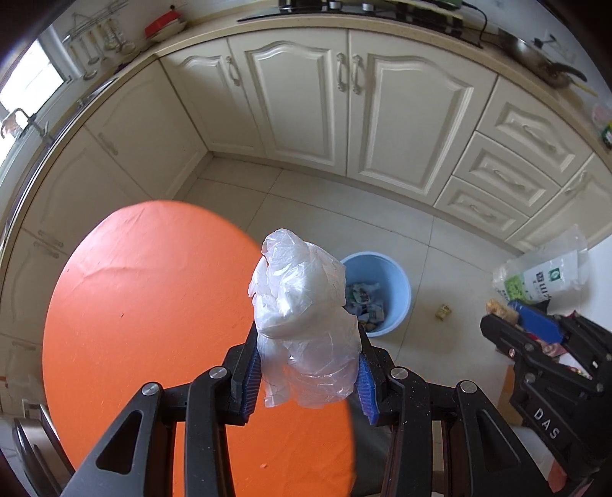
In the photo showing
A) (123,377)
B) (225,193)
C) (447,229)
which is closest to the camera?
(123,377)

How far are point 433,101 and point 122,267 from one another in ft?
2.83

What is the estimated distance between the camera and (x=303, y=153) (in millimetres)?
1031

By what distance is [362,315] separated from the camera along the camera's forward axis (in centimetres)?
83.6

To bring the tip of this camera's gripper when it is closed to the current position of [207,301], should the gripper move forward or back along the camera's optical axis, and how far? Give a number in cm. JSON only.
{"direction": "forward", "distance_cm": 9.8}

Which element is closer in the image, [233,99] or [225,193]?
[233,99]

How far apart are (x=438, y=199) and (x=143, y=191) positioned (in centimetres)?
138.3

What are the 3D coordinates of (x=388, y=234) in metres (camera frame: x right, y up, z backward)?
(0.363, 0.145, -0.992)

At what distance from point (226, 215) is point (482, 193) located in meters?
1.18

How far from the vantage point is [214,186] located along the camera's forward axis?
1.19 meters

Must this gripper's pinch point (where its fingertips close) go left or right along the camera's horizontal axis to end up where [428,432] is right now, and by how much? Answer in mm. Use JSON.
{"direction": "right", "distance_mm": 34}

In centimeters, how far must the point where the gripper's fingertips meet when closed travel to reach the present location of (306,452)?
14.2

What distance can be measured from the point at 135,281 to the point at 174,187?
1075mm

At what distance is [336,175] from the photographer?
3.664 ft

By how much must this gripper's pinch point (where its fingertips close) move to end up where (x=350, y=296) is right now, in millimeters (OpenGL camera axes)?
(166, -74, -736)

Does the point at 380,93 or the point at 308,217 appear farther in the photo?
the point at 308,217

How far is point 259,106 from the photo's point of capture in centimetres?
81.7

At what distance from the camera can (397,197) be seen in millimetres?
1045

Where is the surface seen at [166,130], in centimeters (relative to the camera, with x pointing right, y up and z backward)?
(-68.3, 66.7, -86.4)

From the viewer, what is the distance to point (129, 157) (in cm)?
73.6

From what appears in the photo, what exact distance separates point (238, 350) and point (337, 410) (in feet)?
0.46

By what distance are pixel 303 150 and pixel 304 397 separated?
108.8 cm

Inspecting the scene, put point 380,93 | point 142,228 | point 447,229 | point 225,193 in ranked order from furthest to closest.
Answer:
1. point 225,193
2. point 447,229
3. point 380,93
4. point 142,228

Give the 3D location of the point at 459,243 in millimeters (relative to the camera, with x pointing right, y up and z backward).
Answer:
(713, 109, -931)

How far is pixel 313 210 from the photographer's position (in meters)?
1.07

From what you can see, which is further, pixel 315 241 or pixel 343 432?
pixel 315 241

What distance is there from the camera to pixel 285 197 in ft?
3.64
